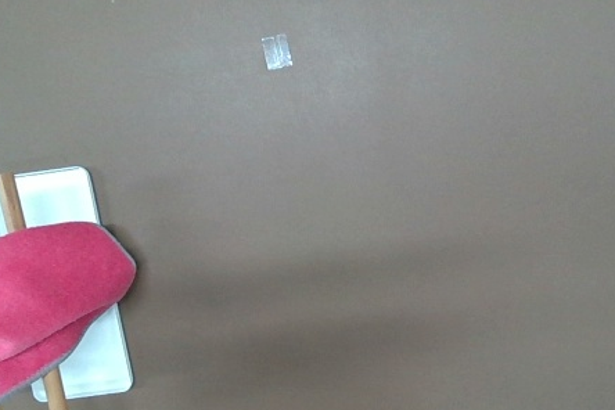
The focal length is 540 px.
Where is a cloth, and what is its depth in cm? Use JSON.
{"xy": [17, 297], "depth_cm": 43.0}
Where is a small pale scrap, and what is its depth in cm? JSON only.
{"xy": [276, 47], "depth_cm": 51.5}
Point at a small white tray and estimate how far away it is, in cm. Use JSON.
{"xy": [57, 194], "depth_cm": 53.6}
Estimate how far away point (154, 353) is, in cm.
57.0
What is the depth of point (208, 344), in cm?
56.9
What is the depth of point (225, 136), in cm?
53.0
